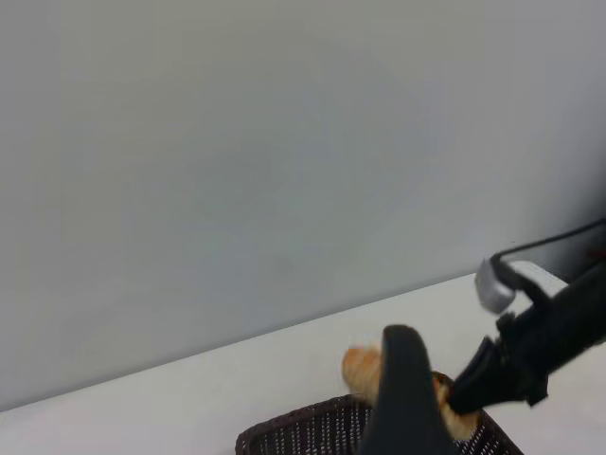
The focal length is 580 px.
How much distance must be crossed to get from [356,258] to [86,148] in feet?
1.657

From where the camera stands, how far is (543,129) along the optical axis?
1.068m

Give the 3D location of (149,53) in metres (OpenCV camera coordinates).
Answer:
(-0.188, -0.213, 0.686)

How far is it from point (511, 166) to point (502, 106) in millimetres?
141

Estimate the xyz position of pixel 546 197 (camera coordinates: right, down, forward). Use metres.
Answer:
(0.483, -0.075, 1.191)

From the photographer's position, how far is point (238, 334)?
101.1 cm

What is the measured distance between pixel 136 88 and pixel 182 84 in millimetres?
55

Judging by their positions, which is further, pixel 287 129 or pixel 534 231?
pixel 534 231

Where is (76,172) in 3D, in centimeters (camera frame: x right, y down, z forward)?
(-29.0, -7.6, 72.6)

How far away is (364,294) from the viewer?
110.6 cm

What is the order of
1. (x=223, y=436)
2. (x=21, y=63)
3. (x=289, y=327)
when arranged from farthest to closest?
(x=289, y=327) → (x=223, y=436) → (x=21, y=63)

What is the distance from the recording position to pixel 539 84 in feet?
3.286

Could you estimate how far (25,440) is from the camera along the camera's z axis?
0.813 meters

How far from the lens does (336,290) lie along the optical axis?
1.064 meters

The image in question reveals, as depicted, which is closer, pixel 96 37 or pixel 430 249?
pixel 96 37

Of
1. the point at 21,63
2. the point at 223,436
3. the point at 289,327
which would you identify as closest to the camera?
the point at 21,63

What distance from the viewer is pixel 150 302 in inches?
34.93

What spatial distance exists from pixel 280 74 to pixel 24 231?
1.264 feet

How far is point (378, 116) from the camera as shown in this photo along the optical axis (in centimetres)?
88.3

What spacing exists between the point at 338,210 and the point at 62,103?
448 mm

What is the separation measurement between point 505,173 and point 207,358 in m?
0.636

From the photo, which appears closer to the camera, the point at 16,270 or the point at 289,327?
the point at 16,270

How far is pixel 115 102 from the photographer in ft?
2.298
